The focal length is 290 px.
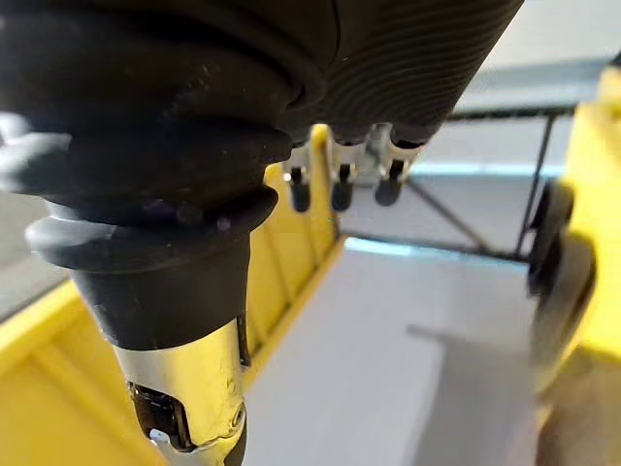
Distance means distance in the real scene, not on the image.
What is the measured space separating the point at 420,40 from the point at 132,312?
0.287ft

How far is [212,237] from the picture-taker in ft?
0.199

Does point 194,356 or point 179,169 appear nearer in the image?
point 179,169

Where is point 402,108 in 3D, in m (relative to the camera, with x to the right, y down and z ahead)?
(0.029, -0.040, 0.086)

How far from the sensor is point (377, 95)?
81 mm

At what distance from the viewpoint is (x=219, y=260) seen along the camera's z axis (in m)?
0.066

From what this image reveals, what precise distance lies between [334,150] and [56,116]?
0.386 ft

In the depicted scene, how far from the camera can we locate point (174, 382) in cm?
7.3

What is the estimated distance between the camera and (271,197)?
7.5 cm

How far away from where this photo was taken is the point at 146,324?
6.5 centimetres

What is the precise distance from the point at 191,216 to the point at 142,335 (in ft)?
0.102

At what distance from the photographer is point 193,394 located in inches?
2.99

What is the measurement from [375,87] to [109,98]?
6.3 centimetres

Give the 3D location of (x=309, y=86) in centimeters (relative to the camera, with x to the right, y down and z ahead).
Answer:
(0.1, -3.6, 6.6)

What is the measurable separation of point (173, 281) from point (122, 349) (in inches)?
0.93

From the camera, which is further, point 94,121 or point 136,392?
point 136,392

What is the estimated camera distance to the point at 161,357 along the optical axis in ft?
0.230

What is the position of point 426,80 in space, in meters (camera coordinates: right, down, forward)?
(0.033, -0.043, 0.077)

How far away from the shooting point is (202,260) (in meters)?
0.063

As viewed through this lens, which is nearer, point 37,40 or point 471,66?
point 37,40

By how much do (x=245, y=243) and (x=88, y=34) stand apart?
0.153ft
